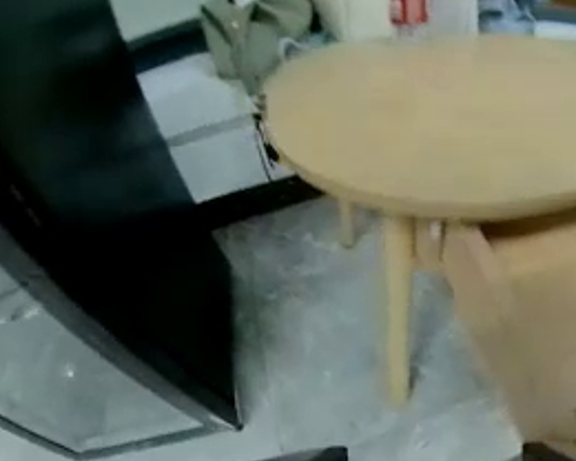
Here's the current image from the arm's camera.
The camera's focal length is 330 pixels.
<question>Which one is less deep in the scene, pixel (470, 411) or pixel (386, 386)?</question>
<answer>pixel (470, 411)</answer>
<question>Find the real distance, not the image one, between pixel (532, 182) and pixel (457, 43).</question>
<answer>42.8 cm</answer>
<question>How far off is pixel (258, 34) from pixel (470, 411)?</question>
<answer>83.6 cm</answer>
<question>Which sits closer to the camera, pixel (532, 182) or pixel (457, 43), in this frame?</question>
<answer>pixel (532, 182)</answer>
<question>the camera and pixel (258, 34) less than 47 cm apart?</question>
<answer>no</answer>
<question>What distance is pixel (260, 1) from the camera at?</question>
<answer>66.0 cm</answer>
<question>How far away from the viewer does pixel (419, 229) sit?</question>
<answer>32.0 cm</answer>
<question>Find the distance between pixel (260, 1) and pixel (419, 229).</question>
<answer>61.3 cm</answer>
